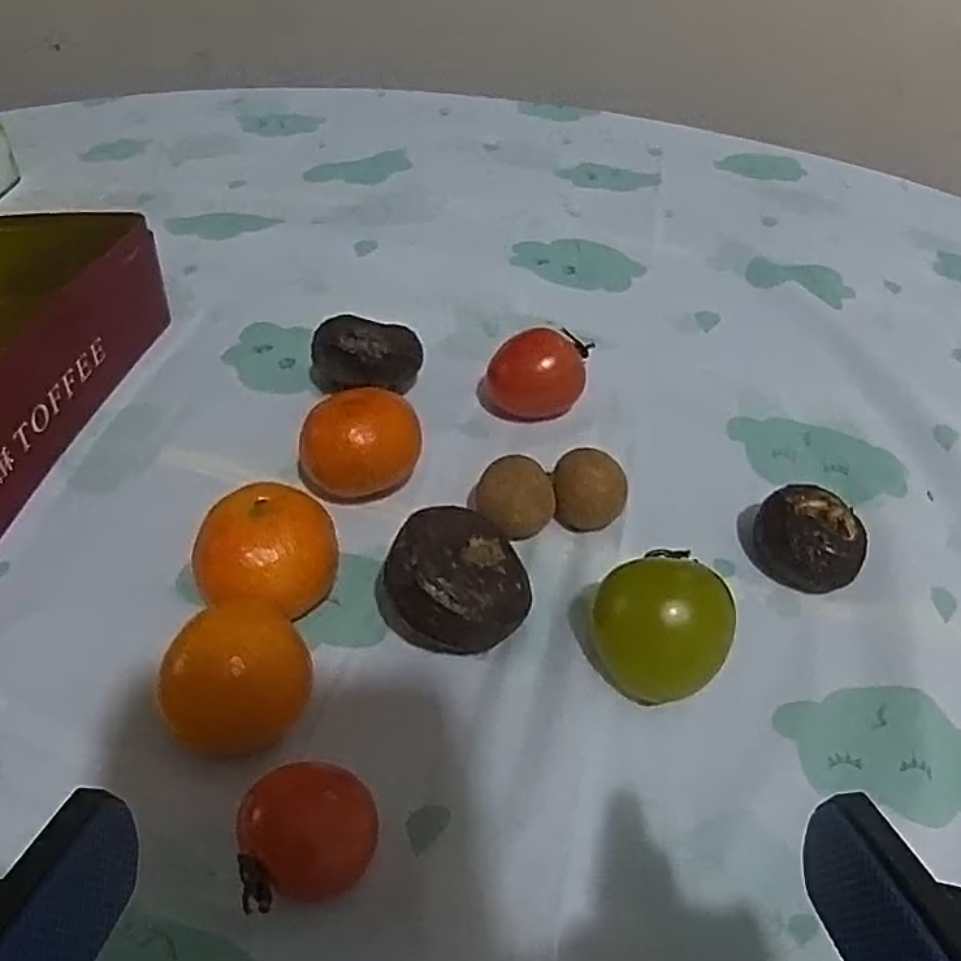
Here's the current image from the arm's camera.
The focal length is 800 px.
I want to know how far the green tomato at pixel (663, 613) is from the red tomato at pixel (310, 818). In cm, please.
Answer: 9.6 cm
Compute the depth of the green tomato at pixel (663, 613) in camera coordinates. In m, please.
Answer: 0.192 m
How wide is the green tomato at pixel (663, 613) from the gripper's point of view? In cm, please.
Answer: 3.7 cm
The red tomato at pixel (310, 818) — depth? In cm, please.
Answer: 16.1 cm
